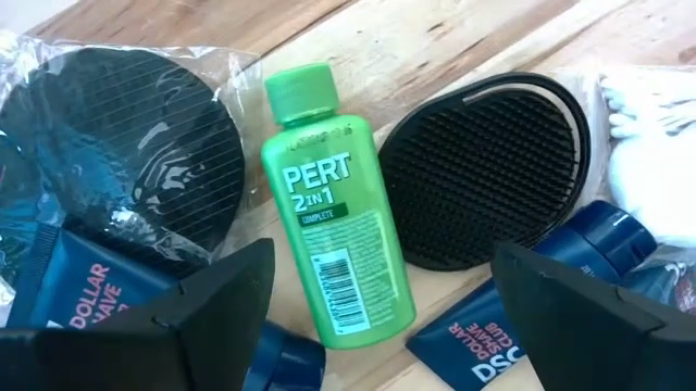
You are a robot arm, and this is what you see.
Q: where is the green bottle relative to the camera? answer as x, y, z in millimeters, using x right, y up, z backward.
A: (-6, -6, -114)
